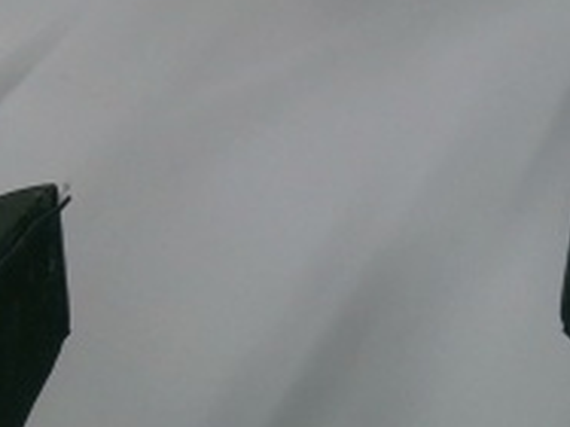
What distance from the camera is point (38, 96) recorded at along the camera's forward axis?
0.787 feet

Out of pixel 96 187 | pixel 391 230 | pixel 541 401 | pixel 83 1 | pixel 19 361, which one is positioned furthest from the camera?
pixel 83 1

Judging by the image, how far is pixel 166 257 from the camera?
19.9 cm

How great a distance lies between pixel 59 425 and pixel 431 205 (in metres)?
0.121

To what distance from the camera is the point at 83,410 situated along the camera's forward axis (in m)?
0.178

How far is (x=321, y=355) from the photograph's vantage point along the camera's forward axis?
0.585 ft

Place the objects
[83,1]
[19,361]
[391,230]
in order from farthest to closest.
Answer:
[83,1]
[391,230]
[19,361]

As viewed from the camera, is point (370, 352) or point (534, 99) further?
point (534, 99)

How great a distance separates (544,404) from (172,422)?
93mm

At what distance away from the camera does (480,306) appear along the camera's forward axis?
0.591 feet

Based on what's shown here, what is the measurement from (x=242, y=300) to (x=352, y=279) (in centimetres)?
3.2

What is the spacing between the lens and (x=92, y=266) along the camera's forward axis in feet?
0.655

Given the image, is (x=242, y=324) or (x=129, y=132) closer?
(x=242, y=324)

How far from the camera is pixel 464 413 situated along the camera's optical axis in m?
0.167

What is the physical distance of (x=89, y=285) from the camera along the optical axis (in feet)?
0.645

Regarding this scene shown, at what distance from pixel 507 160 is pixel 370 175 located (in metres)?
0.041

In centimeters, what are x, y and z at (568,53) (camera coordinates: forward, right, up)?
(22.0, 9.3, 5.3)

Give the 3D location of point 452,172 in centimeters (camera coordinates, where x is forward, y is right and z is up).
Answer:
(20.2, 5.0, 1.3)

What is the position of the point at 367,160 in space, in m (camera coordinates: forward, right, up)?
(0.208, 0.025, 0.017)

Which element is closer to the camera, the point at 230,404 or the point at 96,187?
the point at 230,404

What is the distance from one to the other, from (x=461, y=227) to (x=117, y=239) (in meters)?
0.103

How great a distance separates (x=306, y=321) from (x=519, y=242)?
6.3 cm

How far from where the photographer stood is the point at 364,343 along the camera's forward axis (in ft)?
0.586
